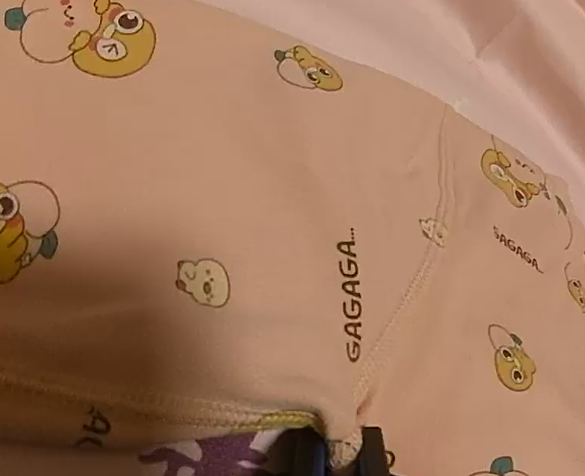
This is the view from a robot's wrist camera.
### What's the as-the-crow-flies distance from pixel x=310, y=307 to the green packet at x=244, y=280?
I don't see any green packet in this image.

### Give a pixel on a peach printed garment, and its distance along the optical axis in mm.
x=202, y=222, 104 millimetres

